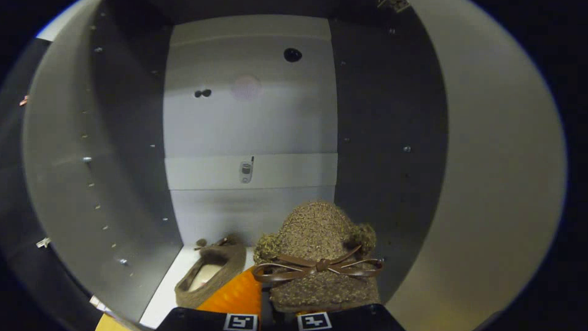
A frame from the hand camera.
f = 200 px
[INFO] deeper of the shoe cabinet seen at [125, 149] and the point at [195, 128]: The point at [195, 128].
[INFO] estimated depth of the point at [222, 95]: 34.5cm.
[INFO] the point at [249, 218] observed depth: 39.5cm.
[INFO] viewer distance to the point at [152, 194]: 28.4cm.
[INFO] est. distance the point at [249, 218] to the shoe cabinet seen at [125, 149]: 28.1cm.
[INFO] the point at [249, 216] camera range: 39.4cm.
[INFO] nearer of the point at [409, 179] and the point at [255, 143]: The point at [409, 179].
